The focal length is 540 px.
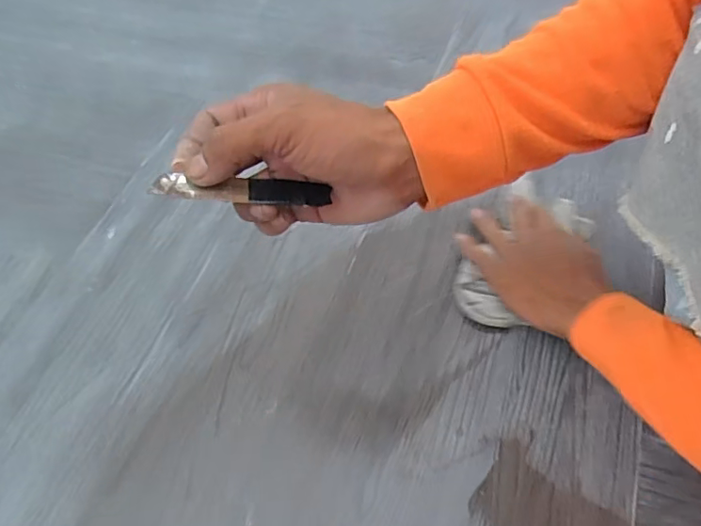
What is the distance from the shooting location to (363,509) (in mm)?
448

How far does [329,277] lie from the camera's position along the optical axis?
601 millimetres

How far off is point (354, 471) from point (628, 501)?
231 millimetres

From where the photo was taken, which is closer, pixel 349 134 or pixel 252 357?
pixel 349 134

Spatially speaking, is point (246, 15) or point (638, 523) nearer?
point (638, 523)

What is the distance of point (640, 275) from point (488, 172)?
12.90 inches

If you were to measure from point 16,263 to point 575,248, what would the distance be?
61.7 cm

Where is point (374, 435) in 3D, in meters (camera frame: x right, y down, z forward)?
(0.023, 0.157, 0.487)

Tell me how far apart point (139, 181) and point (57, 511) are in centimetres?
40.0

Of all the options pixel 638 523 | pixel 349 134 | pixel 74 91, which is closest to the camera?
pixel 349 134

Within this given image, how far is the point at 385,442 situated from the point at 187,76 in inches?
24.64

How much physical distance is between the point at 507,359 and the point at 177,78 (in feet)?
2.078

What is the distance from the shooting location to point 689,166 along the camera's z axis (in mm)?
320

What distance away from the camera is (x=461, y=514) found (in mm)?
440

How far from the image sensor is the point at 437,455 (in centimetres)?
46.9

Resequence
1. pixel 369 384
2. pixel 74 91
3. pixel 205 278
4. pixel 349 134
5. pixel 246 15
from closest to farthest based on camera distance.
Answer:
pixel 349 134 < pixel 369 384 < pixel 205 278 < pixel 74 91 < pixel 246 15

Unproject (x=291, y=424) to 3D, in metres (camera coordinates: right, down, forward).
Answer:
(-0.054, 0.149, 0.494)

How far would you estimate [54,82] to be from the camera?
0.839 metres

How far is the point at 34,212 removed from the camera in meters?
0.692

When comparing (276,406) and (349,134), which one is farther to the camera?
(276,406)

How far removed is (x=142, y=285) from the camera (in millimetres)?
605

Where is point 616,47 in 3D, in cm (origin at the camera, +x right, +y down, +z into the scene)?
(15.7, -12.7, 32.2)

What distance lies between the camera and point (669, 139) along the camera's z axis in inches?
12.98
